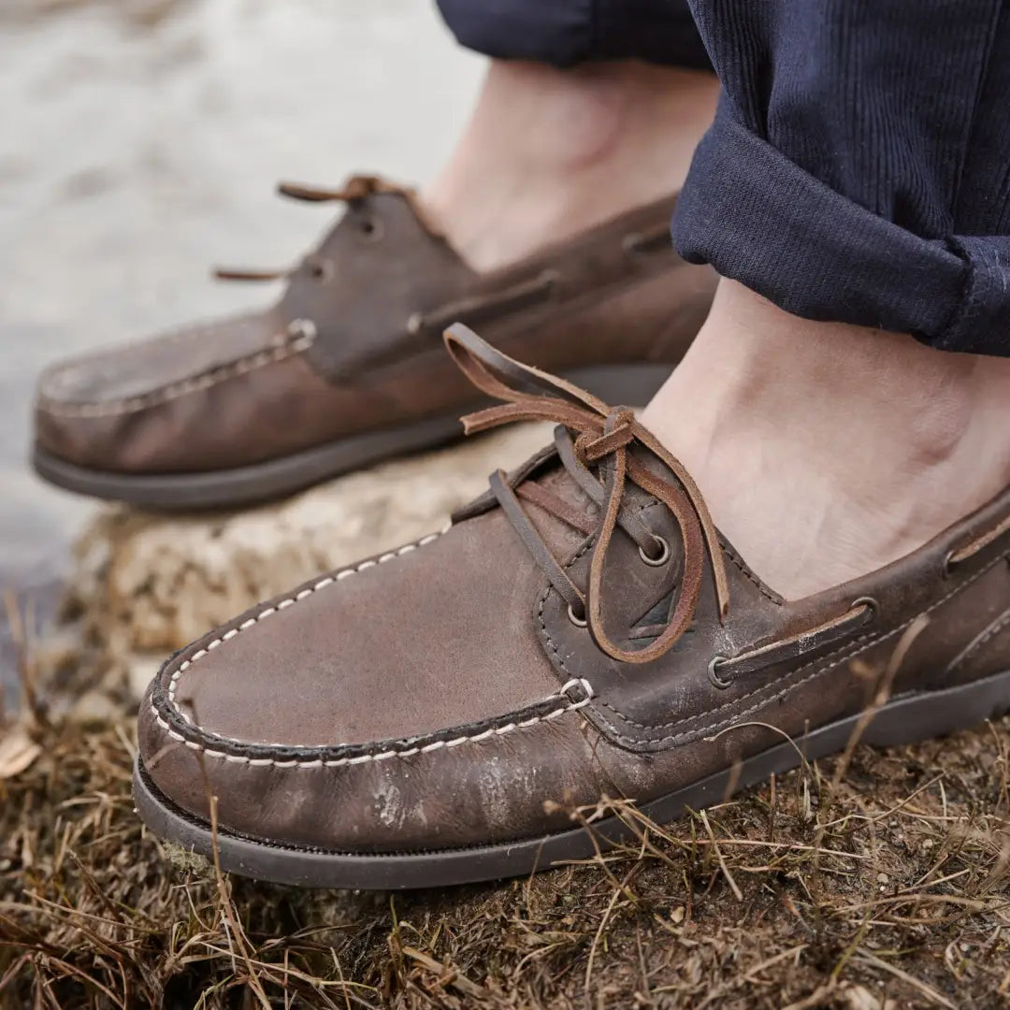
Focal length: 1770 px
What's the z-distance of the knotted lace bow at pixel (x=614, y=471) from the camera in centimeters? Reply in plain English.
Answer: It's roughly 45.8 centimetres from the lens.
Of the surface at (x=621, y=127) and the surface at (x=778, y=555), which one is farther from the camera? Reply in plain English.
Answer: The surface at (x=621, y=127) is further.
What's the range from the camera to the brown leather boat shoe at pixel (x=363, y=357) in centimeters? Reply in plain English.
Answer: 60.0 centimetres, roughly.
Of the two, the surface at (x=444, y=826) and the surface at (x=531, y=434), which one is farther back? Reply in plain English.
Answer: My answer is the surface at (x=531, y=434).
Distance of the dark brown outsole at pixel (x=310, y=458) from the lens in centimeters? Reply in plain English.
Answer: I'd say 61.9 centimetres.
Distance from the brown leather boat shoe at pixel (x=363, y=357) to the knotted lace bow at pixel (x=614, y=471) in centimeters? Reply in plain English.
Answer: ~16.6 centimetres
What's the spatial distance between the dark brown outsole at pixel (x=310, y=458) and the surface at (x=531, y=434) in centimeters? Reply in plain English.
Answer: About 8.2 centimetres apart.
